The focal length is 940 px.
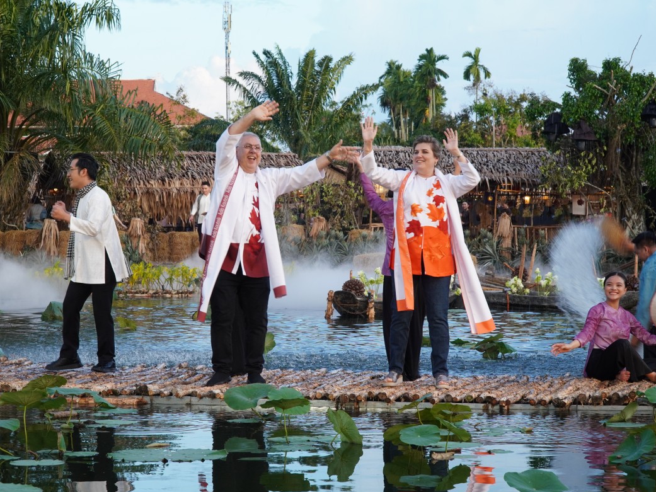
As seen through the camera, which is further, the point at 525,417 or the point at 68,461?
the point at 525,417

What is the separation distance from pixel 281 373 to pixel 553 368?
2507mm

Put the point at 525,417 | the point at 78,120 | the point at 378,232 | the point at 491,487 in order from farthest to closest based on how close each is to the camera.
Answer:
the point at 378,232 > the point at 78,120 > the point at 525,417 > the point at 491,487

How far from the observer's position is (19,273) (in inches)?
687

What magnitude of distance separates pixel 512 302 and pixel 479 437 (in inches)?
363

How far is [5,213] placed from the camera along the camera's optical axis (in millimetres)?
20045

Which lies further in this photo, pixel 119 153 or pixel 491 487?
pixel 119 153

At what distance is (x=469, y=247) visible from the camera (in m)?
22.1

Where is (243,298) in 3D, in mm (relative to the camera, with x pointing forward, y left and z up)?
(6275, 563, -353)

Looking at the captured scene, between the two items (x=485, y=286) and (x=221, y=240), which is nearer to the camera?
(x=221, y=240)

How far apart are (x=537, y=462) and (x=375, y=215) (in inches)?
1029

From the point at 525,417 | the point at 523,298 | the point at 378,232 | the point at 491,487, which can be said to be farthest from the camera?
the point at 378,232

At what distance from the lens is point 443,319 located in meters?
6.22

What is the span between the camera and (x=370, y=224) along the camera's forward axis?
87.1 feet

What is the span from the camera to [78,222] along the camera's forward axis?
6.54 m

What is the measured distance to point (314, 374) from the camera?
21.7ft

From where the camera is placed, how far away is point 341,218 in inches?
1046

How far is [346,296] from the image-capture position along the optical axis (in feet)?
41.5

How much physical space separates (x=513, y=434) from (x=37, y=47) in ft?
49.5

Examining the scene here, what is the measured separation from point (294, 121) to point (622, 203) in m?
13.8

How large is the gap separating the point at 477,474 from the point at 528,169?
24.9 m

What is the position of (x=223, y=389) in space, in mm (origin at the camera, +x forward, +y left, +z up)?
(5859, 651, -890)

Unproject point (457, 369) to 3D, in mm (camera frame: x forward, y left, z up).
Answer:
(7756, -1062, -1011)
